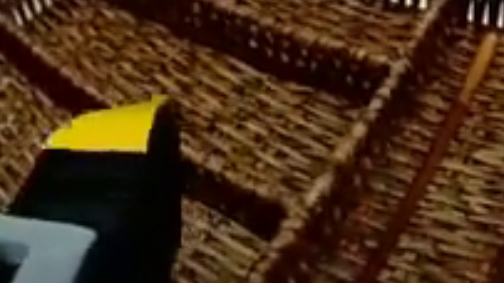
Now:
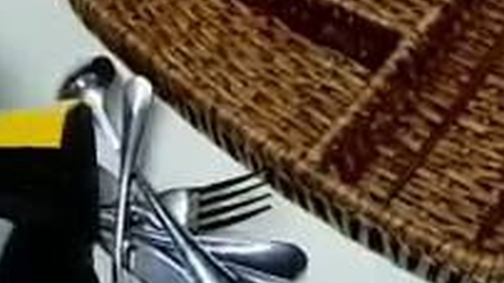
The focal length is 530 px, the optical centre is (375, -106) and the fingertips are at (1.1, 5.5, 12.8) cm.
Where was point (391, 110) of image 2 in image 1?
out of view
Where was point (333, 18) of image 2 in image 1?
[197, 175]
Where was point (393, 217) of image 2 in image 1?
out of view
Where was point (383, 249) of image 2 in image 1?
out of view
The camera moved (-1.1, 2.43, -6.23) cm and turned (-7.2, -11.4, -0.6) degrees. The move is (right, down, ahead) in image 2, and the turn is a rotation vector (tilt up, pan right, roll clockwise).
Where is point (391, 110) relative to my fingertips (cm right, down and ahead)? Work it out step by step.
Match in image 1: out of view, so can't triangulate
Estimated depth: about 23.0 cm
Right of the camera: about 0.7 cm
Down from the camera: about 10.0 cm
From the fingertips = (right, down, depth) - fingertips = (0.7, 10.0, 23.0) - (1.1, 5.5, 12.8) = (-0.4, 4.5, 10.2) cm
Between the fingers? no
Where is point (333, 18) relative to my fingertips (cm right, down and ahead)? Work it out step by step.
Match in image 1: (197, 175)
Lens distortion: too large to triangulate
Estimated depth: about 26.8 cm
Right of the camera: about -2.2 cm
Down from the camera: about 6.5 cm
From the fingertips = (right, down, depth) - fingertips = (-2.2, 6.5, 26.8) - (1.1, 5.5, 12.8) = (-3.3, 1.0, 14.0) cm
Between the fingers? no
